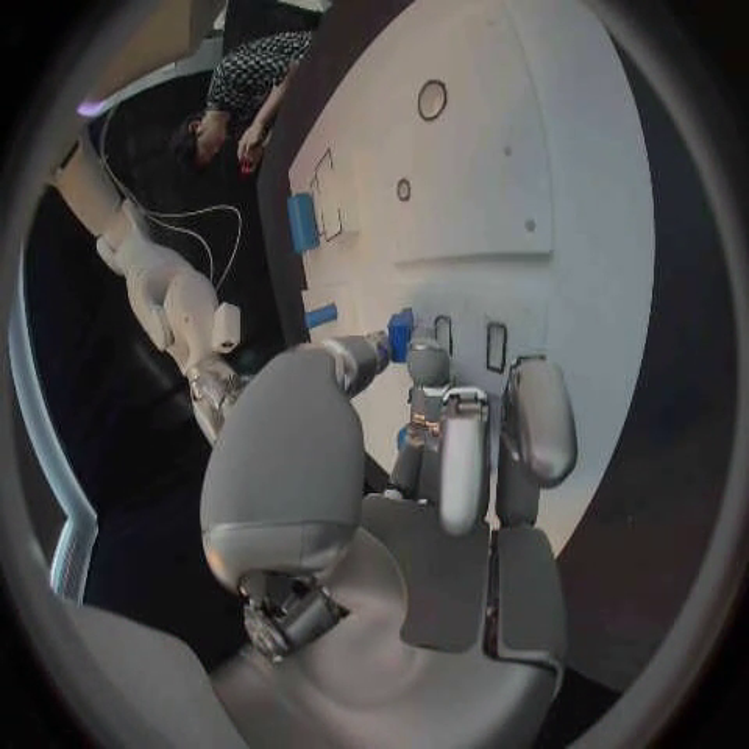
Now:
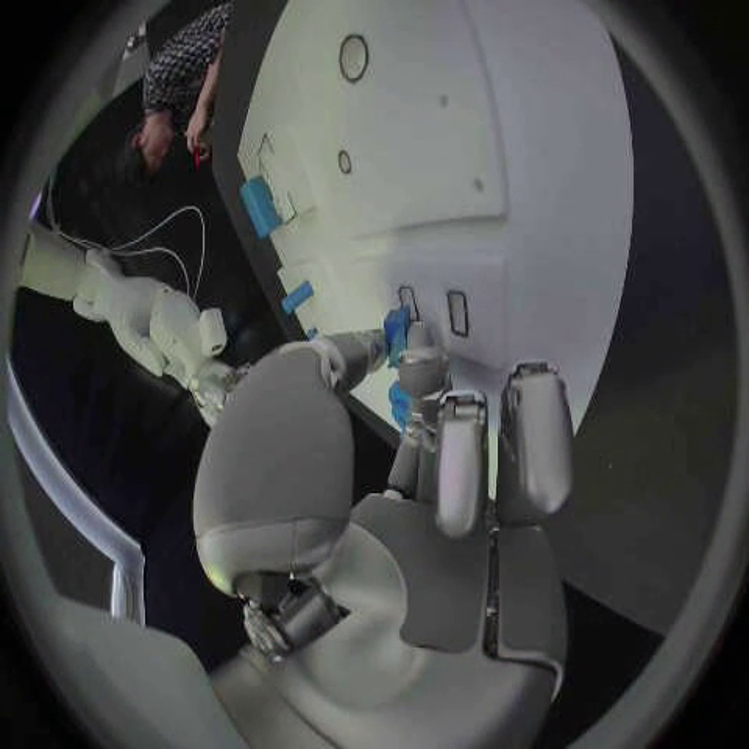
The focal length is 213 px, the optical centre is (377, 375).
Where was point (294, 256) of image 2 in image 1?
[324, 277]
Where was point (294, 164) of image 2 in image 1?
[349, 184]
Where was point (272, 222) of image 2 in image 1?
[311, 238]
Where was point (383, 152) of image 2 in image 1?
[444, 185]
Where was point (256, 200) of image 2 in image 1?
[300, 214]
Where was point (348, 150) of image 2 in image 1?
[410, 180]
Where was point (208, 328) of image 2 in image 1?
[223, 321]
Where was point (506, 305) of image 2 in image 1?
[542, 341]
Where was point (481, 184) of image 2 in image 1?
[533, 225]
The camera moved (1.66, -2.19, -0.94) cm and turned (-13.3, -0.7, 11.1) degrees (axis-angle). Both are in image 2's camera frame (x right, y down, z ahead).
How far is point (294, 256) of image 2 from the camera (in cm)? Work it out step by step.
Match in image 1: (324, 277)
Lens distortion: too large to triangulate
Estimated depth ≈ 24.9 cm
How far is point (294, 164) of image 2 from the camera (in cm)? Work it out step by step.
Match in image 1: (349, 184)
Lens distortion: too large to triangulate
Estimated depth ≈ 13.4 cm
